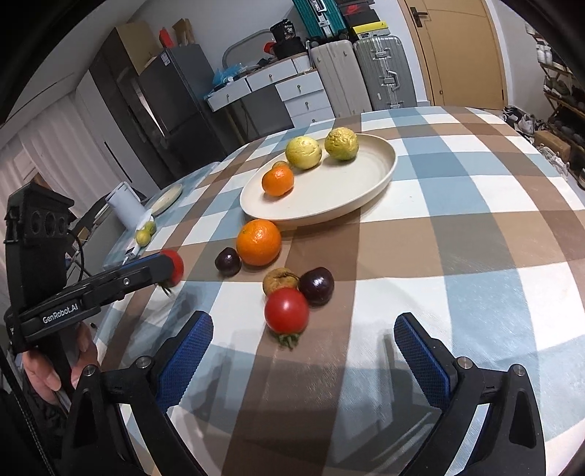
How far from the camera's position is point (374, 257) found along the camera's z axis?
0.558 ft

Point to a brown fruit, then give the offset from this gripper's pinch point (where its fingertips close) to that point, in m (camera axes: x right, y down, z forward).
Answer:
[279, 280], offset (-0.018, -0.017, 0.031)

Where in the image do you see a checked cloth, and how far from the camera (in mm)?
(475, 256), 133 mm

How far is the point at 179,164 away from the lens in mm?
2152

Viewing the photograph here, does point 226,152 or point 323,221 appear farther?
point 226,152

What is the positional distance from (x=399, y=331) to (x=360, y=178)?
0.629ft

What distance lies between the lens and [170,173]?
89.72 inches

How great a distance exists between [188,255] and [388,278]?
25.5 centimetres

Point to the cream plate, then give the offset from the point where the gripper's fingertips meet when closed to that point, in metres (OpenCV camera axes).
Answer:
[358, 197], offset (0.047, -0.084, 0.054)

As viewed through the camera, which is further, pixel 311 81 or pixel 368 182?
pixel 311 81

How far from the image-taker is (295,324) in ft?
0.443

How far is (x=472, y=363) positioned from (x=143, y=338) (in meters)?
0.298

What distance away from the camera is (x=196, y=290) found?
8.74 inches

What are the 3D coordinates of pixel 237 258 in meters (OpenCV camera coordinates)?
(-0.063, 0.005, 0.212)

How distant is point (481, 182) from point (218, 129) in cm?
214.7

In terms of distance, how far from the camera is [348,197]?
9.02 inches

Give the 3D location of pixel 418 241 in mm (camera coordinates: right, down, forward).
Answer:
(93, -10, 164)

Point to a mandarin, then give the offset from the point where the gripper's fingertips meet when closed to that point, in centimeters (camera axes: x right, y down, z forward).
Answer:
(277, 181), offset (-3.1, -12.3, 13.0)

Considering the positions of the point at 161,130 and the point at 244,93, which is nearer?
the point at 244,93

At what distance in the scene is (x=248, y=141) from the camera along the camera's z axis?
206.0 cm

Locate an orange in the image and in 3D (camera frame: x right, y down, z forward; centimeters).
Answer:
[258,241], at (-3.7, -1.0, 18.7)

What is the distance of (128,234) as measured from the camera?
863mm

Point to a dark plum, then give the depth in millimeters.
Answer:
(317, 286), 148 millimeters
